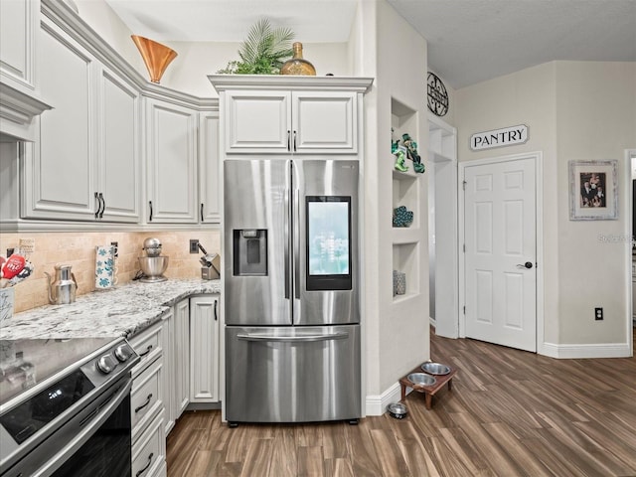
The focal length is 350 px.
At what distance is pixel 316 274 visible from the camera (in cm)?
228

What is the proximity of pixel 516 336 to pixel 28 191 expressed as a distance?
423cm

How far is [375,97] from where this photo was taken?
248cm

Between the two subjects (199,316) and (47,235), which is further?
(199,316)

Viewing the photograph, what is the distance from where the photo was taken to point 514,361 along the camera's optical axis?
3.45 m

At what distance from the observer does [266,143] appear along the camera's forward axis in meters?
2.33

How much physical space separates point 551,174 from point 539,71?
42.9 inches

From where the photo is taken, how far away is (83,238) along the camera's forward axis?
2.29 meters

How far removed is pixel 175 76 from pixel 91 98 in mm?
1455

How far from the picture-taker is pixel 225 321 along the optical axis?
2289 millimetres

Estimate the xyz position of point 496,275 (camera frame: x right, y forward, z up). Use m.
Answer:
(1.98, 3.88, -0.41)

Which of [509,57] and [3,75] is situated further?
[509,57]

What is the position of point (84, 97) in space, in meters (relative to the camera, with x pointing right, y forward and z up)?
(-1.18, 1.78, 0.71)

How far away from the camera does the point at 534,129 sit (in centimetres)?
365

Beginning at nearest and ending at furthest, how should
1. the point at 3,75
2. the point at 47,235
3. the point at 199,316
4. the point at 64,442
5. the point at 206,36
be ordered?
the point at 64,442
the point at 3,75
the point at 47,235
the point at 199,316
the point at 206,36

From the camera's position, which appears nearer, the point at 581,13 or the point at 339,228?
the point at 339,228

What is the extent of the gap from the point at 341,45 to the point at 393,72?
2.46 feet

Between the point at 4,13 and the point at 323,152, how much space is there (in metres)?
1.61

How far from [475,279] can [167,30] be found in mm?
3960

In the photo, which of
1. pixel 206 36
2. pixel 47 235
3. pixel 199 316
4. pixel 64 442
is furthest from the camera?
pixel 206 36

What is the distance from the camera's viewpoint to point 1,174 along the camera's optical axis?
1330mm

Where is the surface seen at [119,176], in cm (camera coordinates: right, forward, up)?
(-121, 214, 38)

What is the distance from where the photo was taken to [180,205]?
2.66 meters
